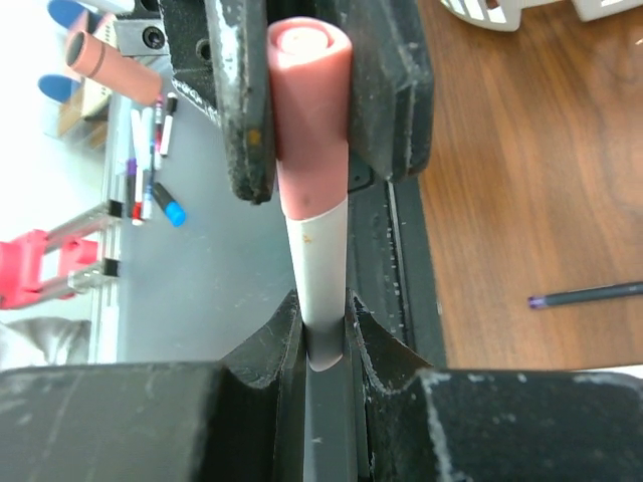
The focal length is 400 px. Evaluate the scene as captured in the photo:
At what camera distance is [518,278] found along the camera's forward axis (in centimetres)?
32.6

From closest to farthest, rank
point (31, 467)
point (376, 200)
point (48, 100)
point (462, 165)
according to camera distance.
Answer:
point (31, 467), point (462, 165), point (376, 200), point (48, 100)

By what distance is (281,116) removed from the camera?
0.201 ft

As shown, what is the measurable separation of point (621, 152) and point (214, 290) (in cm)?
45.9

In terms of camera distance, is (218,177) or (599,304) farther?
(218,177)

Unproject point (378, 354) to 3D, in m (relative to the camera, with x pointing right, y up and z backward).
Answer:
(0.010, -0.023, -0.084)

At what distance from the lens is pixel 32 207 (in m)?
1.99

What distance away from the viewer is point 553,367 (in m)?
0.30

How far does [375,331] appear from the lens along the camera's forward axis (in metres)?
0.10

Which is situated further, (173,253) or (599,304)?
(173,253)

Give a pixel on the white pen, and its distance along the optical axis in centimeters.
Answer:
[319, 256], 9.2 centimeters

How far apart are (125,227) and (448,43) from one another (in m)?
0.59

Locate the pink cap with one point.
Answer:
(310, 110)

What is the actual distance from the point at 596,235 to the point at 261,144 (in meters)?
0.33

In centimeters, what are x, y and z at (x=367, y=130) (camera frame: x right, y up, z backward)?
(0.6, 1.9, -6.3)

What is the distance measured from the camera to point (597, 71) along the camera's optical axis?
1.050 feet

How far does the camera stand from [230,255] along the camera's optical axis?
521mm

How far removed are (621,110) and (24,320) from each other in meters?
1.28

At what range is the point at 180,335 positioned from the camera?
1.805 feet
